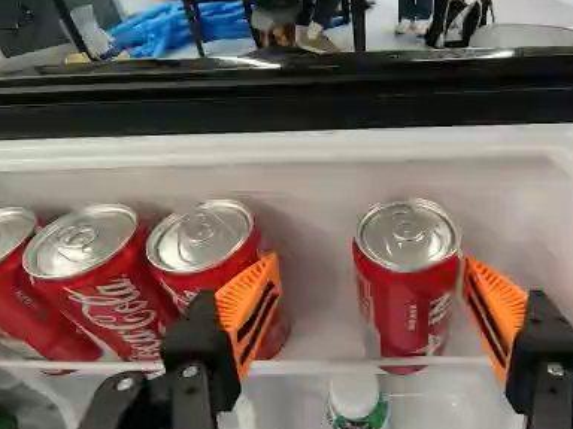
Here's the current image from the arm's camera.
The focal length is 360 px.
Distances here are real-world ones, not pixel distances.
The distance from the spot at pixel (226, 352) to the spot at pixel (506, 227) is 16.1 centimeters.
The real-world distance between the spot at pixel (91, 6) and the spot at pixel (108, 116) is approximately 348.1 centimeters.
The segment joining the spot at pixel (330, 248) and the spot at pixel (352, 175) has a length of 5.5 centimeters.
